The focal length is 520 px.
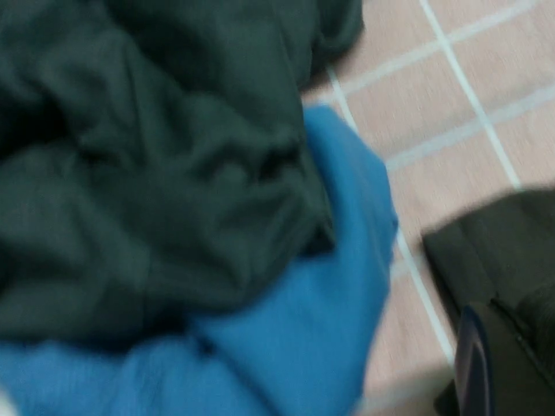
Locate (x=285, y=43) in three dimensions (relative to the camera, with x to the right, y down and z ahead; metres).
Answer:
(0.003, -0.053, 0.170)

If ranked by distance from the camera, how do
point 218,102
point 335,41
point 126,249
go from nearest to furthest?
1. point 126,249
2. point 218,102
3. point 335,41

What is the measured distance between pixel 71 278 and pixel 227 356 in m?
0.039

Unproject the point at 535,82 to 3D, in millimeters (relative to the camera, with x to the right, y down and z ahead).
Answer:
(97, -47, 191)

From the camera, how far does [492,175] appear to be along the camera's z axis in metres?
0.187

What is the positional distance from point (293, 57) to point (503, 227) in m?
0.093

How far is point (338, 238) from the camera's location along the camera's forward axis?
0.468ft

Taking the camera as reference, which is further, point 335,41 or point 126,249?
point 335,41

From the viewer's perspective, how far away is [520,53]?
0.195 meters

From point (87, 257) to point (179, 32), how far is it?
0.212ft

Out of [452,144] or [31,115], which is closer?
[31,115]

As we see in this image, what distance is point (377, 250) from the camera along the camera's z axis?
0.153m

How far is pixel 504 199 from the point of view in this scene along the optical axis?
0.180 m

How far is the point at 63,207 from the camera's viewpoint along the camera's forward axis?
124mm

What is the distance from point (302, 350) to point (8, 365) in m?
0.066

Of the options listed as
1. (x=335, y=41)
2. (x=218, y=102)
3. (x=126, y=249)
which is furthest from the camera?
(x=335, y=41)

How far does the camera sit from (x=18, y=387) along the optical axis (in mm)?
121

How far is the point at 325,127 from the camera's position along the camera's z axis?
0.163 m

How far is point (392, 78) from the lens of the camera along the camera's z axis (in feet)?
0.687

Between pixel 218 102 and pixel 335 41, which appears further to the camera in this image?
pixel 335 41

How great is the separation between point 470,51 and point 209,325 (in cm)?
14.9

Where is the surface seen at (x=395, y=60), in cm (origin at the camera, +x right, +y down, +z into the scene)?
(4.8, -6.0, 21.1)

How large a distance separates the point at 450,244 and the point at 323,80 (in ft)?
0.284
